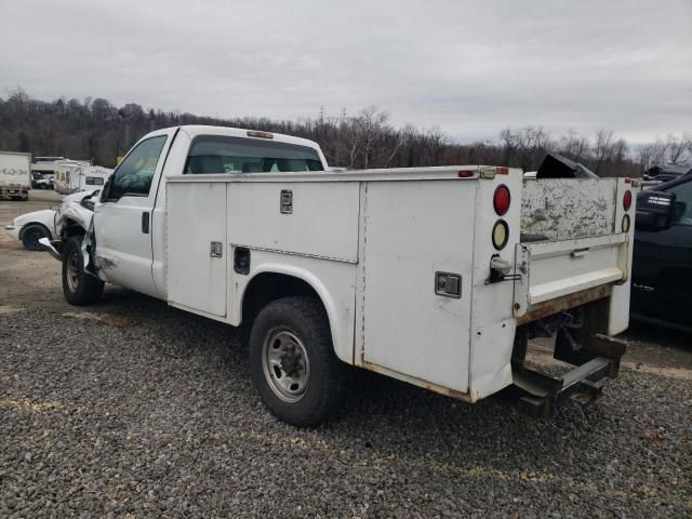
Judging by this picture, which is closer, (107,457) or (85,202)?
(107,457)

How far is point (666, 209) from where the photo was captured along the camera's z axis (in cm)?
498

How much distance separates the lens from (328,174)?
330 centimetres

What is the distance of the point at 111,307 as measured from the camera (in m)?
6.78

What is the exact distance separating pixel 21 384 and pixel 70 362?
1.75ft

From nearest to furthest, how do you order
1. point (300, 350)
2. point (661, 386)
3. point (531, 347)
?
point (300, 350) → point (661, 386) → point (531, 347)

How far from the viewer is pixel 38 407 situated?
3.93 m

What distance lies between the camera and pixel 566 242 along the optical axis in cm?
325

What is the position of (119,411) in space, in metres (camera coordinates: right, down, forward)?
(-1.57, 1.05, 3.93)

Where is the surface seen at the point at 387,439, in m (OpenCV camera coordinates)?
(0.27, 1.15, 3.62)

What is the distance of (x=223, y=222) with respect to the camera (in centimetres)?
413

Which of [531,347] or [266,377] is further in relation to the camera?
[531,347]

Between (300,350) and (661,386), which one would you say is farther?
(661,386)

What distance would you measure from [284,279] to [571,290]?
185 cm

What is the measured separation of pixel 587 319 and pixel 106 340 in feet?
14.1

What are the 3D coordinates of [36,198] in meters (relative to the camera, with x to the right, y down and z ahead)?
(-20.17, -3.98, 36.94)

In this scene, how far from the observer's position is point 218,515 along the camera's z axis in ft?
9.24

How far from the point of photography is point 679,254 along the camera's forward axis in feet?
17.4

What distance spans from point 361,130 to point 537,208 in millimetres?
52576

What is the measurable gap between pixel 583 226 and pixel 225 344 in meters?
3.39

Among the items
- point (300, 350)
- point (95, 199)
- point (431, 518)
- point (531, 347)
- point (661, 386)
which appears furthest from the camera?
point (95, 199)

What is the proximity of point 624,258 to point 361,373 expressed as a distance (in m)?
2.01

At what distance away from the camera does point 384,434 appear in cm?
369
